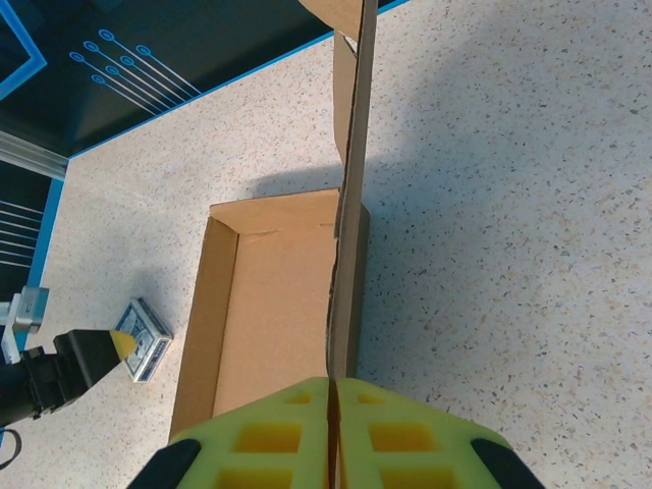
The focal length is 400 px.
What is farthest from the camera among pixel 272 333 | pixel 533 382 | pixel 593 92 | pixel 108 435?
pixel 108 435

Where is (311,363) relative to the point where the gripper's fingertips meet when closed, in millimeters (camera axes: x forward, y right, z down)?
(263, -16, 68)

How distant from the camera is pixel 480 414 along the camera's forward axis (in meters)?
0.274

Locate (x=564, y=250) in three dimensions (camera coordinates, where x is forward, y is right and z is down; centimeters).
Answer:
(27.1, 16.3, 0.1)

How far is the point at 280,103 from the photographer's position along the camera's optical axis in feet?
1.542

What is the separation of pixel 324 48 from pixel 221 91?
0.554 feet

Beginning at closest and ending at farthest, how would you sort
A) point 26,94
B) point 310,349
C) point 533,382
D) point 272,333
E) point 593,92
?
point 533,382
point 593,92
point 310,349
point 272,333
point 26,94

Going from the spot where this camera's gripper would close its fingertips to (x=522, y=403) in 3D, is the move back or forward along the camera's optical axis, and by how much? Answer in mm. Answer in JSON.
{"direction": "forward", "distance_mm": 169}

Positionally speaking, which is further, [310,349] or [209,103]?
[209,103]

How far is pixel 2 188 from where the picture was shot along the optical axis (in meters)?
0.745

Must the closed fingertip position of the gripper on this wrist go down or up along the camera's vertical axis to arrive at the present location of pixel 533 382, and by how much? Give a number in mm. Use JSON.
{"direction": "down", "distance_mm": 54}

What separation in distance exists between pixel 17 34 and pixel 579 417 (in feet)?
2.334

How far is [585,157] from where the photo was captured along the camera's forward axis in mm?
278

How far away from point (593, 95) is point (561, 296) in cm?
14.9

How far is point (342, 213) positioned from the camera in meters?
0.098

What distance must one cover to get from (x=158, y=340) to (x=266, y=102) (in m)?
0.310

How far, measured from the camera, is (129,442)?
0.466m

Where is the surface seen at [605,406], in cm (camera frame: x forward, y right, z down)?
(23.8, 16.8, 9.6)

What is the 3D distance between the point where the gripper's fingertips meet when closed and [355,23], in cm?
13.5

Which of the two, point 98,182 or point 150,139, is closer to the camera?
point 150,139

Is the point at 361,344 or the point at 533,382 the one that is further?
the point at 361,344

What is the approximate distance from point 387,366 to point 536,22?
11.99 inches

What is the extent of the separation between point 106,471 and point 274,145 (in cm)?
44.0

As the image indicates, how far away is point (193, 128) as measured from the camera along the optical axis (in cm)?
55.9

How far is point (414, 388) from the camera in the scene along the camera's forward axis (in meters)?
0.303

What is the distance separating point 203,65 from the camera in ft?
1.769

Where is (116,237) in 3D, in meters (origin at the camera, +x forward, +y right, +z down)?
(0.599, -0.319, -0.016)
